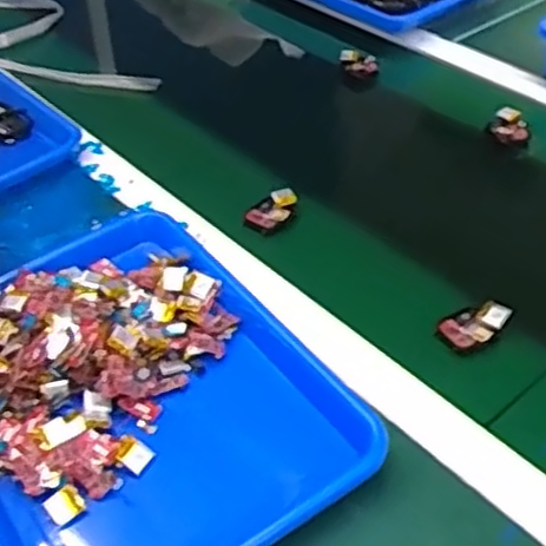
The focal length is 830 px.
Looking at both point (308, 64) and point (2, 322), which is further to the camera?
point (308, 64)

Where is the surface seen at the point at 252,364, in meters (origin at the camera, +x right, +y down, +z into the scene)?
(-0.015, 0.069, 0.626)

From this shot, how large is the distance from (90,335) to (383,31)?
0.586 m

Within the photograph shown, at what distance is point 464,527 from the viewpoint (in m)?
0.528

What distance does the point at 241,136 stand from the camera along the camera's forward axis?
1.547 meters

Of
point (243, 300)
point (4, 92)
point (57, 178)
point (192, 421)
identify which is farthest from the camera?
point (4, 92)

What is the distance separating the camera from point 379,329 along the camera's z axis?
2.202 ft

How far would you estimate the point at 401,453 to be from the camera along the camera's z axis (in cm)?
55.3

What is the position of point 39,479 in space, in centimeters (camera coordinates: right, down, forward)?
(-15.4, 13.6, 55.3)

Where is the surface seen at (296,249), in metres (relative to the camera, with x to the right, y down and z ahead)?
(0.021, -0.021, 0.733)

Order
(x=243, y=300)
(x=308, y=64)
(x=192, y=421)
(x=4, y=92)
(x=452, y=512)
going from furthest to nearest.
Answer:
(x=308, y=64), (x=4, y=92), (x=243, y=300), (x=192, y=421), (x=452, y=512)

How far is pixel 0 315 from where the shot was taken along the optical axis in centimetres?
63.3

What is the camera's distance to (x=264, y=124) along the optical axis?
5.079 feet

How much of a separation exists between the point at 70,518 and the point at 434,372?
283mm

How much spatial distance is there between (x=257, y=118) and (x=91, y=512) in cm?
108.7

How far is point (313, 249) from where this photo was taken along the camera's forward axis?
72.9cm

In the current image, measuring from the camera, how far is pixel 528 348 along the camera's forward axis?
0.629m

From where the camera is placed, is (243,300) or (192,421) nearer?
(192,421)

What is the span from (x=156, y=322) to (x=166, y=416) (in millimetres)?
80

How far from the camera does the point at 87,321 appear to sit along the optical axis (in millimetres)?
633

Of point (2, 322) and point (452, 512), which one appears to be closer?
point (452, 512)

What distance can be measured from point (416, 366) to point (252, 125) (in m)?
0.977

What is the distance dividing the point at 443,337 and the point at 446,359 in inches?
0.66
